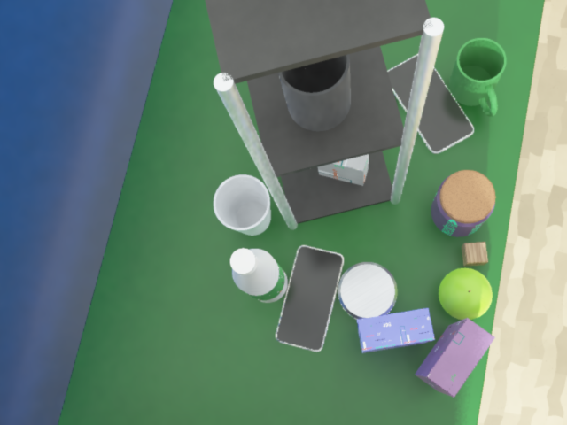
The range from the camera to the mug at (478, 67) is 1066 mm.
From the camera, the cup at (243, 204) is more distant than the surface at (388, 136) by 288 mm.
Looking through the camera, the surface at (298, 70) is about 768 mm away.
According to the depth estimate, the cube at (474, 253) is 980 mm from the camera.
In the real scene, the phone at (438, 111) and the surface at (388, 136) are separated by 315 mm, point to point.
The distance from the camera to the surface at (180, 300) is 1042 mm.
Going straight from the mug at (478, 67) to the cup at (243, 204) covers 426 mm.
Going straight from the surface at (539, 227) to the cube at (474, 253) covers 790 mm.
